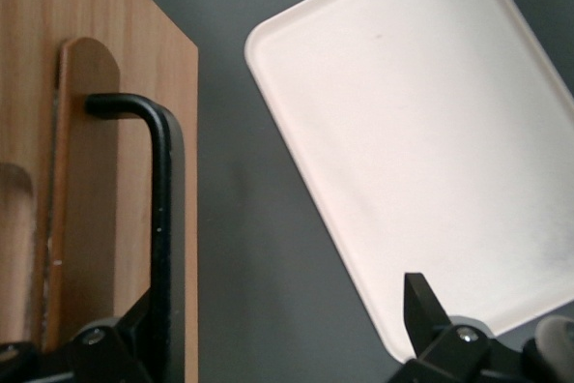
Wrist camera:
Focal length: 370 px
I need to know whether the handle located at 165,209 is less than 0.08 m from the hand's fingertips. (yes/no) Yes
